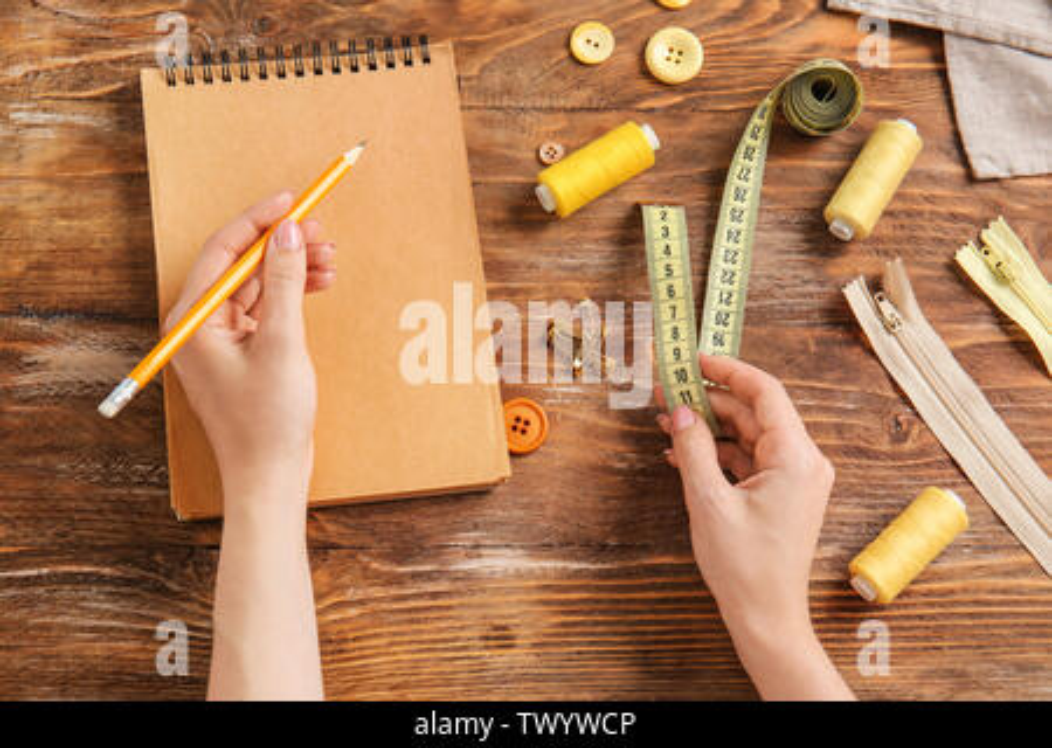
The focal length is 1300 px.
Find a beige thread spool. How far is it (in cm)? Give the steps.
Pixel: (873, 178)
Edge pixels: (838, 237), (908, 120)
Size in the image = √((908 - 838)² + (237 - 120)²) = 136 px
Physical size ≈ 6.7 cm
Depth = focal length × physical size / size in the image = 1300 × 6.7 / 136 = 64.0 cm
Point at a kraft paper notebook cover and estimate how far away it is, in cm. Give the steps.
Pixel: (372, 258)
Edge pixels: (274, 57), (405, 492)
Size in the image = √((405 - 274)² + (492 - 57)²) = 454 px
Physical size ≈ 22.1 cm
Depth = focal length × physical size / size in the image = 1300 × 22.1 / 454 = 63.3 cm
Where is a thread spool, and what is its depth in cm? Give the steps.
Pixel: (597, 169)
Edge pixels: (541, 202), (655, 134)
Size in the image = √((655 - 541)² + (202 - 134)²) = 133 px
Physical size ≈ 6.5 cm
Depth = focal length × physical size / size in the image = 1300 × 6.5 / 133 = 63.5 cm
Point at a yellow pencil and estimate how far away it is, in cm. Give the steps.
Pixel: (223, 291)
Edge pixels: (104, 414), (363, 143)
Size in the image = √((363 - 104)² + (414 - 143)²) = 375 px
Physical size ≈ 16.3 cm
Depth = focal length × physical size / size in the image = 1300 × 16.3 / 375 = 56.5 cm
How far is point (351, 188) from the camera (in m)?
0.636
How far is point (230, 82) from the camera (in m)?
0.643
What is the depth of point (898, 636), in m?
0.625
